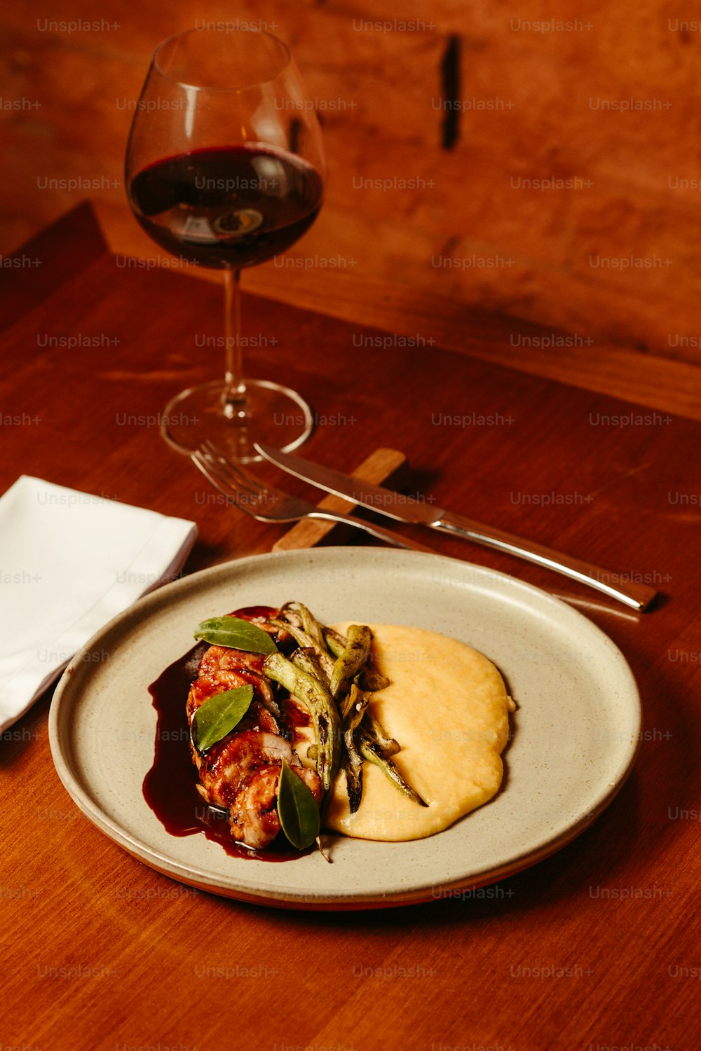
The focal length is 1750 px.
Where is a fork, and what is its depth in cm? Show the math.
Location: (277, 498)
Edges: (191, 458), (435, 553)
Size in the image = √((435 − 191)² + (553 − 458)²) = 262 px
Actual size ≈ 13.9 cm
Distance = focal length × actual size ÷ size in the image = 1750 × 13.9 ÷ 262 = 92.8 cm
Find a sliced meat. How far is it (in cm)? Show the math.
Location: (264, 805)
Edges: (233, 836), (302, 766)
Size in the image = √((302 − 233)² + (836 − 766)²) = 98 px
Actual size ≈ 4.0 cm
Distance = focal length × actual size ÷ size in the image = 1750 × 4.0 ÷ 98 = 71.4 cm
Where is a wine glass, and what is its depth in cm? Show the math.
Location: (227, 206)
Edges: (218, 29), (240, 462)
Size in the image = √((240 − 218)² + (462 − 29)²) = 434 px
Actual size ≈ 22.9 cm
Distance = focal length × actual size ÷ size in the image = 1750 × 22.9 ÷ 434 = 92.3 cm
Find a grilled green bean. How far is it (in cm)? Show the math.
Location: (315, 708)
Edges: (280, 653), (332, 783)
Size in the image = √((332 − 280)² + (783 − 653)²) = 140 px
Actual size ≈ 6.1 cm
Distance = focal length × actual size ÷ size in the image = 1750 × 6.1 ÷ 140 = 76.2 cm
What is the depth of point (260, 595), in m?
0.85
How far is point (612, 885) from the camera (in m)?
0.73
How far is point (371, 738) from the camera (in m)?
0.75
